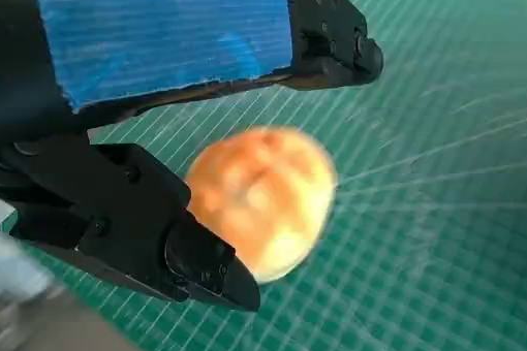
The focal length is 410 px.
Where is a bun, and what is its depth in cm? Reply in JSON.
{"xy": [261, 198], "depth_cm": 17.5}
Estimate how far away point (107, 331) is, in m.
0.193
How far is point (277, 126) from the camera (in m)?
0.251
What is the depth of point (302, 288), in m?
0.193
